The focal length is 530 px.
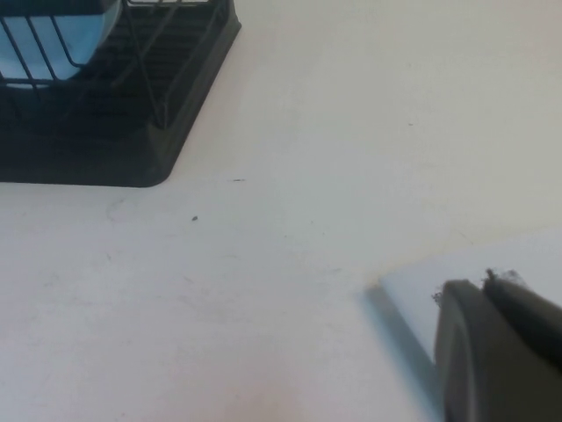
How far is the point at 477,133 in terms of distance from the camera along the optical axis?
15.48 inches

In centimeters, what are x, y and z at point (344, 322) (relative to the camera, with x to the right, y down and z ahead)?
(3.6, 5.4, 27.3)

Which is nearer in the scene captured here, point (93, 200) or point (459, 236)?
point (459, 236)

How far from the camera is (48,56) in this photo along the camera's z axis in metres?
0.439

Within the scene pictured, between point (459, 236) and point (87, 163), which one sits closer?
point (459, 236)

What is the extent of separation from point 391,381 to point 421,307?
41 millimetres

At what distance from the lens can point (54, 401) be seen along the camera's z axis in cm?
25.4

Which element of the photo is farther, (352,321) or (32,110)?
(32,110)

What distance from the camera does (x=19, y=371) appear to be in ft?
0.881

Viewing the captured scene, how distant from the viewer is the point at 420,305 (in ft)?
0.876

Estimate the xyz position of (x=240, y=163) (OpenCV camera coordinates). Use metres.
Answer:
(-0.025, -0.040, 0.392)

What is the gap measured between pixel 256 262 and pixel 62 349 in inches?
4.45

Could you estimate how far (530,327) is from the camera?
0.303 feet

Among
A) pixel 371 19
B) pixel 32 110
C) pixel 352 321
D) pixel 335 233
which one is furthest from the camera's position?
pixel 371 19

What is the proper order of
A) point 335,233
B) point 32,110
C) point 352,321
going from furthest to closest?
point 32,110
point 335,233
point 352,321

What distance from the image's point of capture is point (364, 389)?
0.798ft

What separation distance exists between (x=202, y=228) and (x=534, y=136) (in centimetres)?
24.5

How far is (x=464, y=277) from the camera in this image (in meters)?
0.279

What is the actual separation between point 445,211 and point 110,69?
0.938 feet

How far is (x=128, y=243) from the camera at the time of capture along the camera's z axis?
1.095 feet

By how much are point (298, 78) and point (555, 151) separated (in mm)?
224

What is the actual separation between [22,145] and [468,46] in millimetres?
402

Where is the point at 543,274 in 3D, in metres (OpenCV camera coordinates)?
(0.140, 0.030, 0.278)
